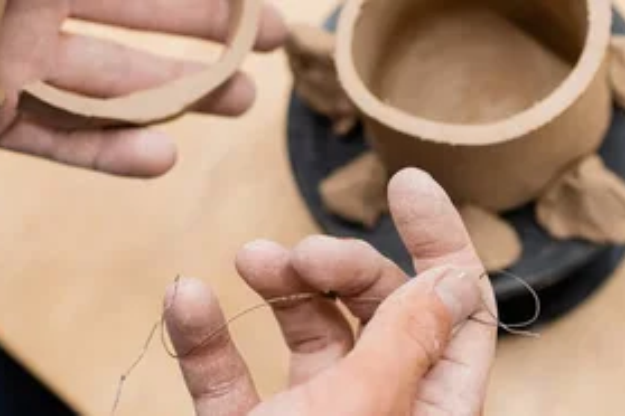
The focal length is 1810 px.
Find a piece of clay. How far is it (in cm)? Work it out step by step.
Location: (319, 74)
Opposite edges: (296, 25), (343, 133)
Span in pixels = sqrt((343 - 296)^2 + (133 - 25)^2) = 118 px
True span: about 5.0 cm
Distance = focal length * true span / span in pixels = 1810 * 5.0 / 118 = 76.7 cm
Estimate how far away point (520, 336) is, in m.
0.79
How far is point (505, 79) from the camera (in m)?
0.78
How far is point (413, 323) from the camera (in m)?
0.61
